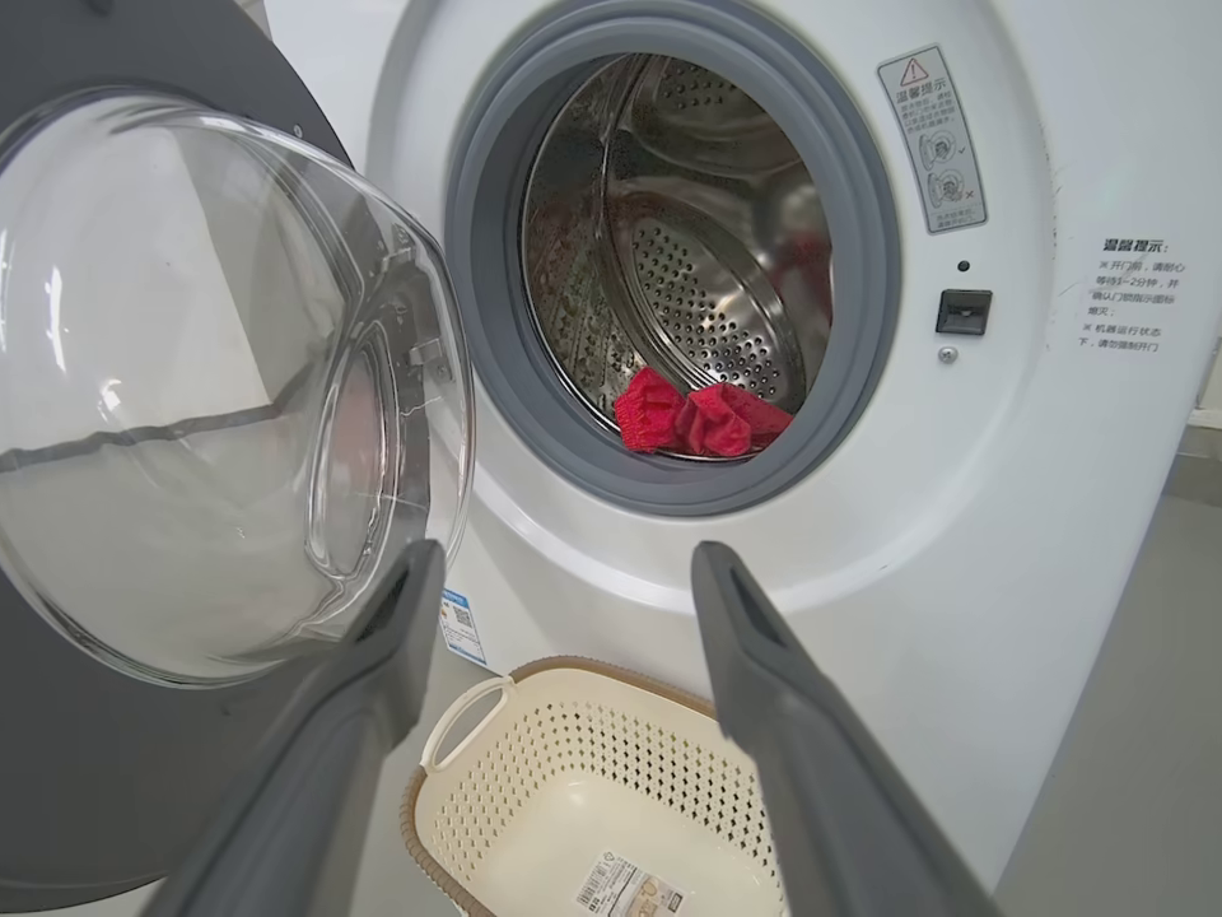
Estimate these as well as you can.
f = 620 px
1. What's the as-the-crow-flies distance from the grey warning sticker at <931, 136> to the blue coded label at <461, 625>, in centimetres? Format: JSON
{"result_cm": 63.1}
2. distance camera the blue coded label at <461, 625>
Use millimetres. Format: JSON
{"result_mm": 753}
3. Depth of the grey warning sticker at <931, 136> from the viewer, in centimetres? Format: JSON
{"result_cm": 28.3}
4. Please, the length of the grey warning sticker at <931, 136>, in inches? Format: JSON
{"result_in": 3.3}
